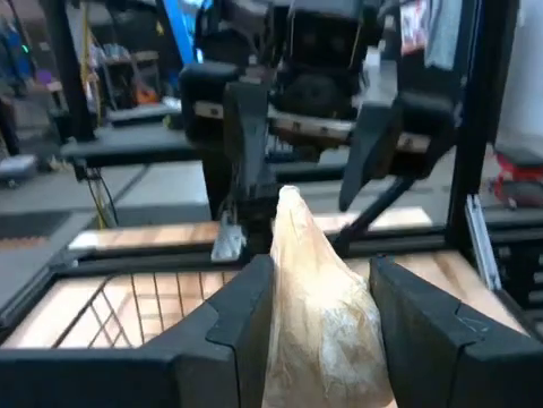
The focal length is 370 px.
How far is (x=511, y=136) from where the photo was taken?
11.769ft

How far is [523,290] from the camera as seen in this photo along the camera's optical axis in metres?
0.66

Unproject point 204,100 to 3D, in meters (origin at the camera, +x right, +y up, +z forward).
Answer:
(-0.047, 0.073, 0.263)

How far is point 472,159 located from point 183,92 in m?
0.50

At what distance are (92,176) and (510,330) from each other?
3.794 feet

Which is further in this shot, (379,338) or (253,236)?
(253,236)

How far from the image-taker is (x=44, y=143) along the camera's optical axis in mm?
4331

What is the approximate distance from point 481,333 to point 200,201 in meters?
3.06

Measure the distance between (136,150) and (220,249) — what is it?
43.4 centimetres

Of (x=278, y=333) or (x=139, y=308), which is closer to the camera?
(x=278, y=333)

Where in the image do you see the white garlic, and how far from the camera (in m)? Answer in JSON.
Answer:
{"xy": [313, 300], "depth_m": 0.091}

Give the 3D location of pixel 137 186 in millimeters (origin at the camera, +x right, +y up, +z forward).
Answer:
(-1243, 162, 3472)

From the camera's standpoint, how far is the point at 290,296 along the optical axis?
0.304ft

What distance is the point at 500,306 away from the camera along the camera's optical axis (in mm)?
511

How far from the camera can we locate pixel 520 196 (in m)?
2.29

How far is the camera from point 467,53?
518 mm

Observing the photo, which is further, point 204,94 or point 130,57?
point 130,57

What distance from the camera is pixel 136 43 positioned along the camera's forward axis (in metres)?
5.12
